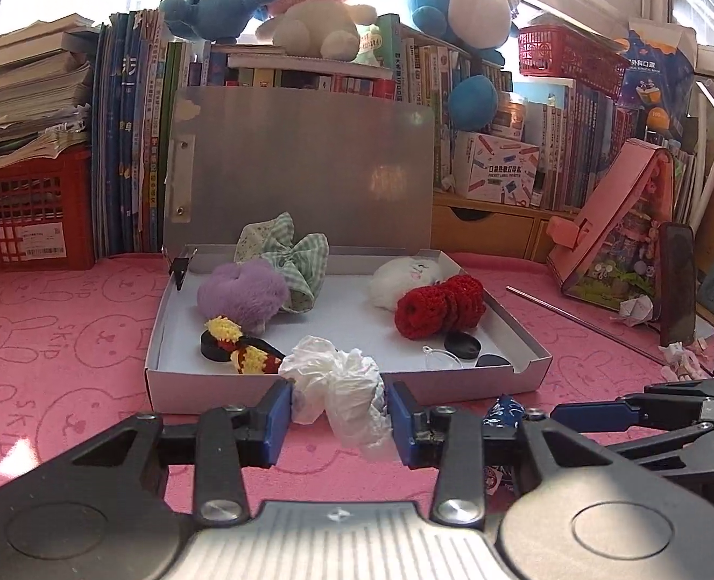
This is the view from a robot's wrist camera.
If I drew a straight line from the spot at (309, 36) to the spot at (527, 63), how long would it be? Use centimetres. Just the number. 40.7
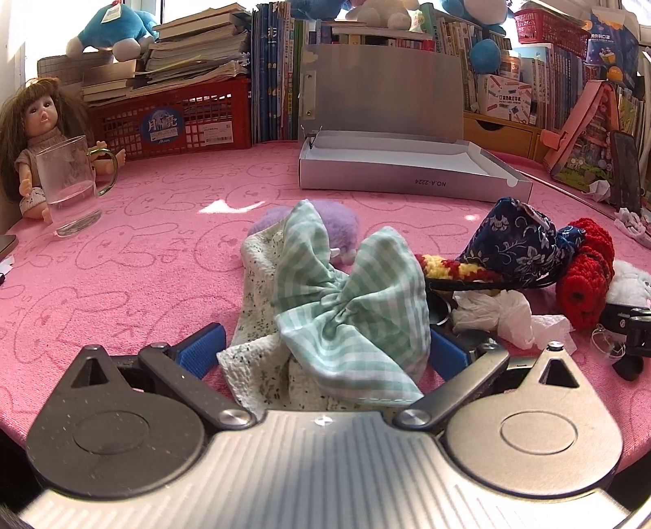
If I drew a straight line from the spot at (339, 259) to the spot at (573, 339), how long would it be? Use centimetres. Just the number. 17.2
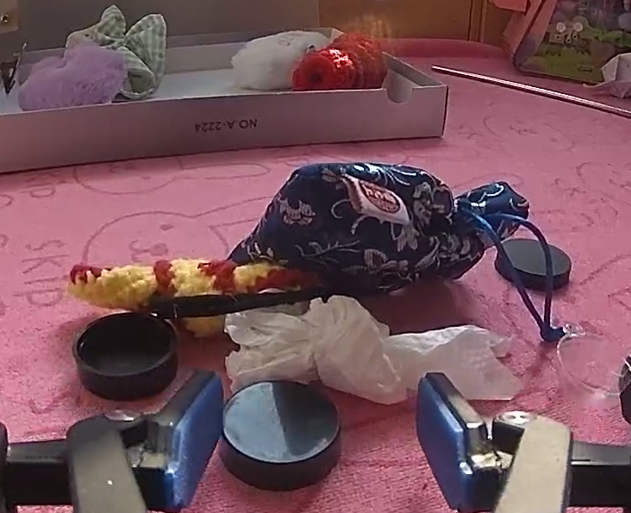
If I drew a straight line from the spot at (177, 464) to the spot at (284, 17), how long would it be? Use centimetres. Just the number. 54.8
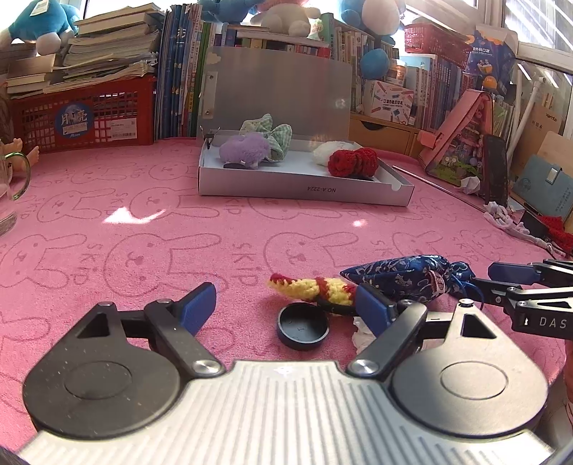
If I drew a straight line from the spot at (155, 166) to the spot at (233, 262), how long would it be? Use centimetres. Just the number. 25.2
